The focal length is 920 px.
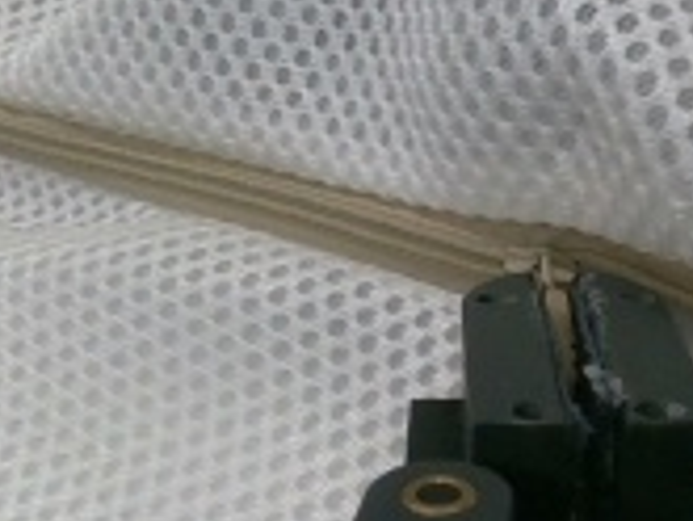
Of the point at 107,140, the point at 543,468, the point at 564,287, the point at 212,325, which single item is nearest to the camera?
the point at 543,468

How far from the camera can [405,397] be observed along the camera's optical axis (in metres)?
0.11

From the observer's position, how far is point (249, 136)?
0.14 meters

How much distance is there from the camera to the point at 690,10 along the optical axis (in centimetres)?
9.4

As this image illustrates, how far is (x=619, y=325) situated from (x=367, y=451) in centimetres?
3.6

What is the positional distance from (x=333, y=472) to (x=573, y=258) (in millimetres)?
38

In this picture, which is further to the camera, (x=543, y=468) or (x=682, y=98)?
(x=682, y=98)

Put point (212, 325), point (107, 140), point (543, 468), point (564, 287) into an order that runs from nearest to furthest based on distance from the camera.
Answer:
point (543, 468), point (564, 287), point (212, 325), point (107, 140)

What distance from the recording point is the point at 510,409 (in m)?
0.08

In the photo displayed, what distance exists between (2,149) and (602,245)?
0.371 feet

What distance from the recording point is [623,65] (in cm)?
10.6

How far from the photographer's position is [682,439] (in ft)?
0.23

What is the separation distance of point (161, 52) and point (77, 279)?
38 millimetres

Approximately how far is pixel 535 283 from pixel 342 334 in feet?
0.09

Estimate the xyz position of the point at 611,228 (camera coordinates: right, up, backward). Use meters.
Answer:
(0.028, 0.003, -0.095)

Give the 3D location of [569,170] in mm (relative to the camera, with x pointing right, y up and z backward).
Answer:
(24, 10, -97)

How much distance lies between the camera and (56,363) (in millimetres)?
142

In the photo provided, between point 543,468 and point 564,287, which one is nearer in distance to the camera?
point 543,468

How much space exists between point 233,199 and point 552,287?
2.24 inches

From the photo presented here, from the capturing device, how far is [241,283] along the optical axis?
0.13 meters

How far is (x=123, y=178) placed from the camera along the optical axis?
0.15m

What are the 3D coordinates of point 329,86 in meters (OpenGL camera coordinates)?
(-0.002, 0.024, -0.129)

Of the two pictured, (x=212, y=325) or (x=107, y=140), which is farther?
(x=107, y=140)
